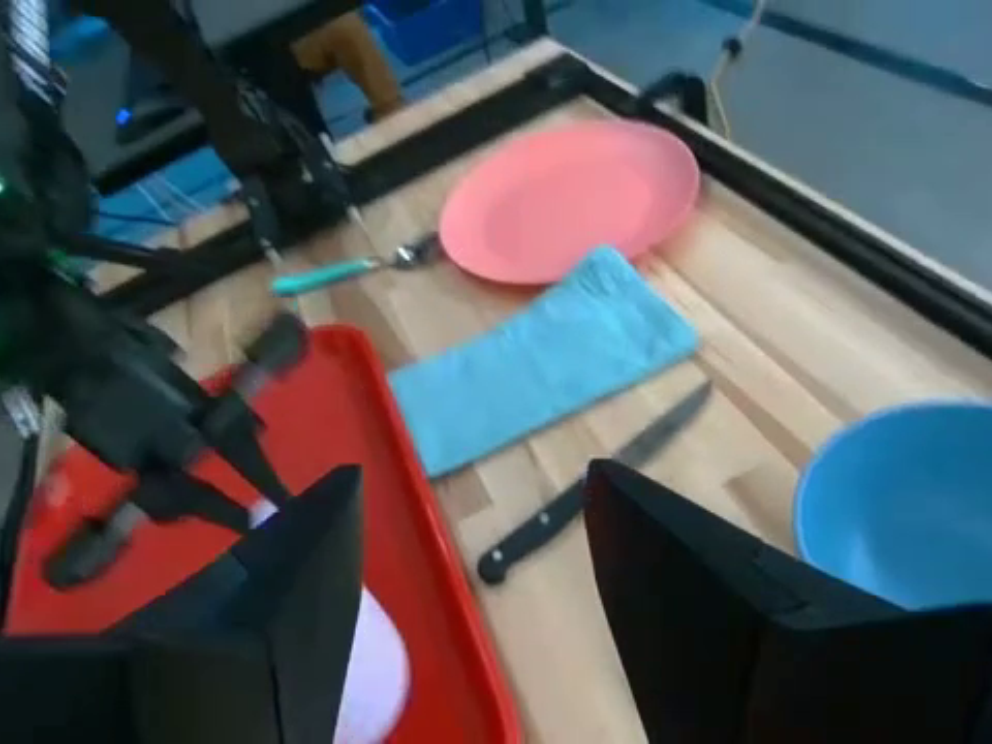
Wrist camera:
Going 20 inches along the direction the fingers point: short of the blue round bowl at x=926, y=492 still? No
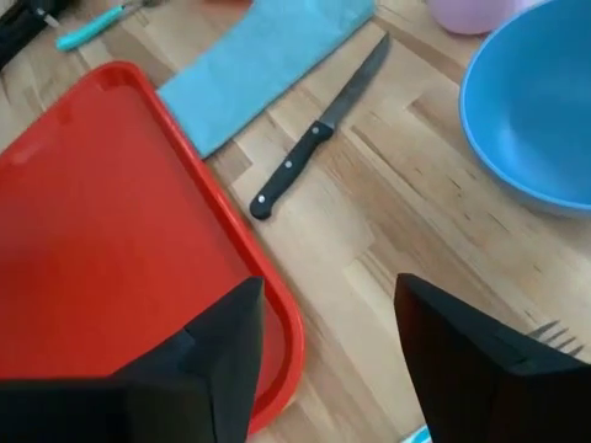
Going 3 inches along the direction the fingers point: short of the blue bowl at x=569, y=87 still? Yes
